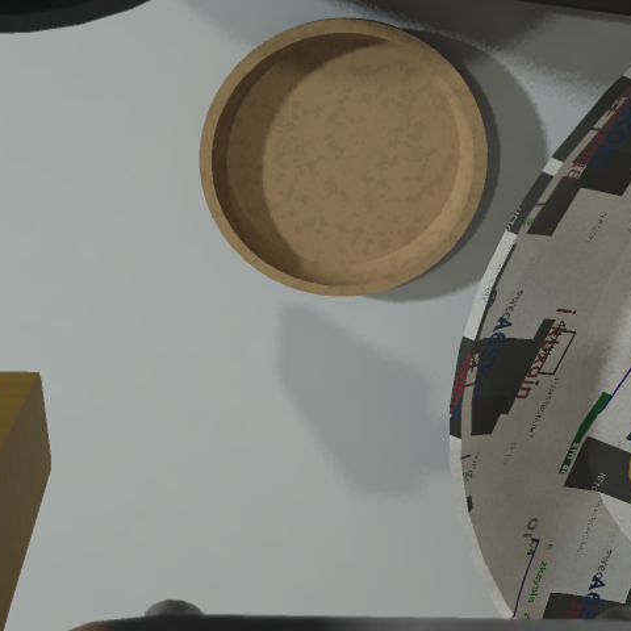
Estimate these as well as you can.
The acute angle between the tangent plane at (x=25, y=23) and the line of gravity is 90°.
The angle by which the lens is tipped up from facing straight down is 27°.
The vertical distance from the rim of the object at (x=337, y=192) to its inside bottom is 0.6 centimeters.
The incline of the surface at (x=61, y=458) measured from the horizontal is 0°.
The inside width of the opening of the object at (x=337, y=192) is 5.2 centimeters.
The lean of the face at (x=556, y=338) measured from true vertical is 59°.
